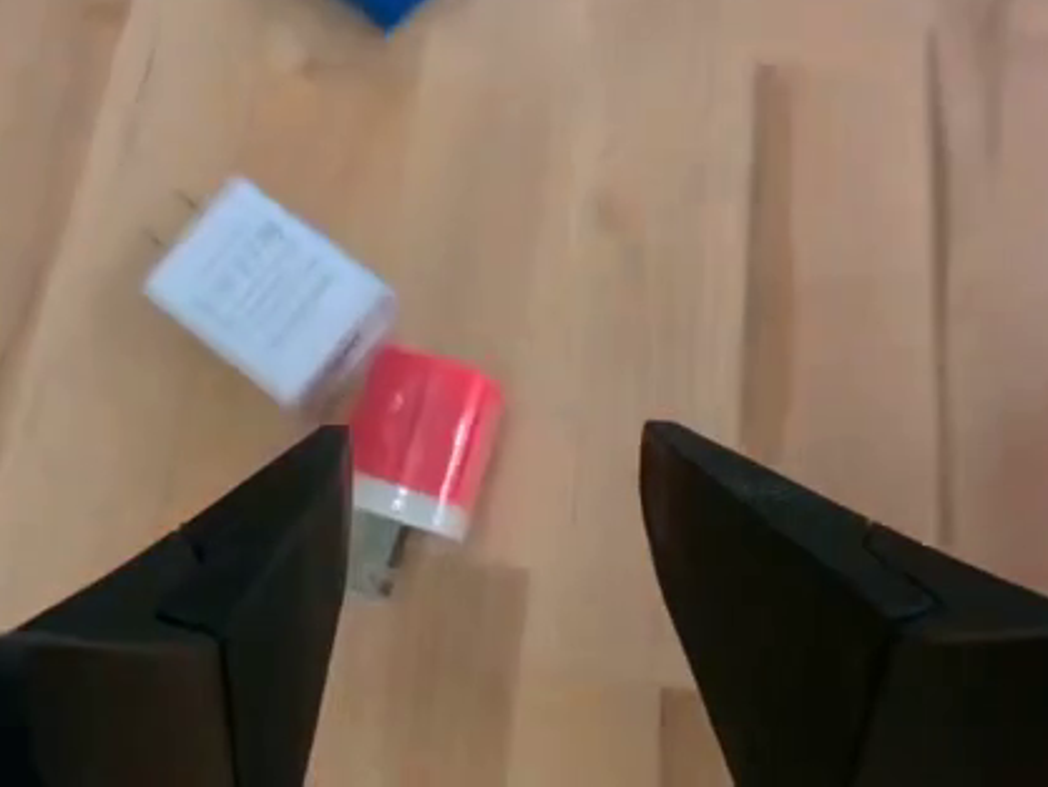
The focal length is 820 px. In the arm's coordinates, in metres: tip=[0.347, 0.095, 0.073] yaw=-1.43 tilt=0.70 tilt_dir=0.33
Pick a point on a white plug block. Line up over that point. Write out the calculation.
White plug block: at (265, 295)
Going straight down, the gripper lands at: (538, 517)
Error right in the picture ≈ -0.058 m
Error up in the picture ≈ 0.048 m
Picture right, in the arm's axes = (cos(yaw), sin(yaw)) = (cos(-1.43), sin(-1.43)) = (0.140, -0.990)
Picture up, in the arm's axes = (-sin(yaw), cos(yaw)) = (0.990, 0.140)
Move = error right × picture right + error up × picture up = -0.058 × (0.140, -0.990) + 0.048 × (0.990, 0.140) = (0.039, 0.064) m
Goal = tip + move = (0.347, 0.095) + (0.039, 0.064) = (0.386, 0.159) m
Length of the move = √(0.039² + 0.064²) = 0.075 m
Lined up before the move (within 0.02 m)? 0.075 ≥ 0.02, so no
